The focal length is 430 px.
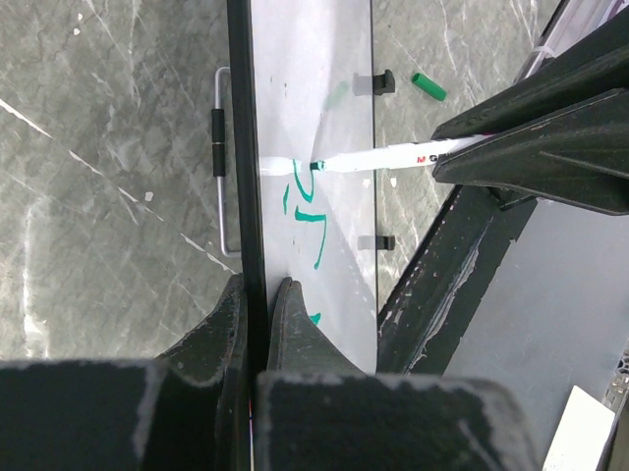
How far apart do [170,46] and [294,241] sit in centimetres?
23.6

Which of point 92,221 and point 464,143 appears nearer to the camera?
point 464,143

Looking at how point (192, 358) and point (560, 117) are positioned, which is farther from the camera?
point (560, 117)

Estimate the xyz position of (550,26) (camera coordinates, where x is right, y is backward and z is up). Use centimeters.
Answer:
(30.7, -57.0, 27.2)

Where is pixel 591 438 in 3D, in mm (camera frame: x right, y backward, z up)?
(449, -711, -331)

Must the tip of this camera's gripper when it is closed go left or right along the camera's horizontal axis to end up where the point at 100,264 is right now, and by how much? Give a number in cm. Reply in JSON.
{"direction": "left", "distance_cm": 14.0}

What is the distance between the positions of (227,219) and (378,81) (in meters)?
0.189

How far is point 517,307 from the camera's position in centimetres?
57.1

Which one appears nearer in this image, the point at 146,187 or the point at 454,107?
the point at 146,187

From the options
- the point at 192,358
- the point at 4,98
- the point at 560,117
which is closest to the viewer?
the point at 192,358

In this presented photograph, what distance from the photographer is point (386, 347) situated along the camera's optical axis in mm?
452

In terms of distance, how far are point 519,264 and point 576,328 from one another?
189 millimetres

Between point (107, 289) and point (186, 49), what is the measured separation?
0.192m

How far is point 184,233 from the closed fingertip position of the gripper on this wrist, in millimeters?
203

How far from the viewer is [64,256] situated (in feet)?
0.936

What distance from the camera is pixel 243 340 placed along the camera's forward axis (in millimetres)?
90

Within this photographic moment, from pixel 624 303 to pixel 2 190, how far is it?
0.879 m

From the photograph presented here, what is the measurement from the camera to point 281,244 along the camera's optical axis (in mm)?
139

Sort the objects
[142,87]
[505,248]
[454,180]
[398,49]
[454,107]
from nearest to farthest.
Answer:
[454,180] → [142,87] → [398,49] → [454,107] → [505,248]

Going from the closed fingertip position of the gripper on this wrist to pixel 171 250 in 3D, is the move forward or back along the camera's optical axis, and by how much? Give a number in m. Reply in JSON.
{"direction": "forward", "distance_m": 0.177}

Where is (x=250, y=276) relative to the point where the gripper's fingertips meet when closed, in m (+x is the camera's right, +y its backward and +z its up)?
(-0.003, 0.027, 0.007)

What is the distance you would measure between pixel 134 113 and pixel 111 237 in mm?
93

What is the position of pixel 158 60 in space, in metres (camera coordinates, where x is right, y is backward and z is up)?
(-0.116, -0.309, 0.131)

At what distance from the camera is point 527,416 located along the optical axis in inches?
23.81

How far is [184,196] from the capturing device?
0.328 metres

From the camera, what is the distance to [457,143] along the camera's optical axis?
6.80 inches

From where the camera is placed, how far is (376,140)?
0.427 metres
